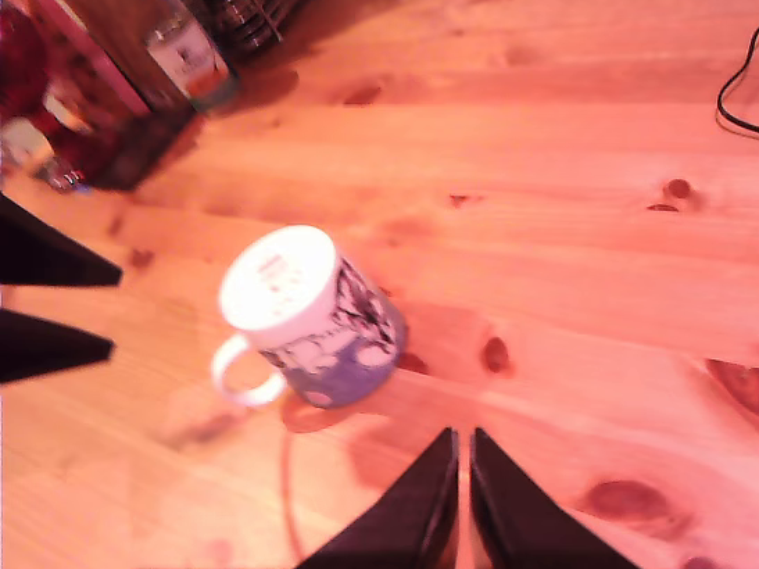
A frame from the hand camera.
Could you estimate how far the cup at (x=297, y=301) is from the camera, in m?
0.332 metres or so.
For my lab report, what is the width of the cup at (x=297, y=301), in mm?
It's about 107 millimetres across.
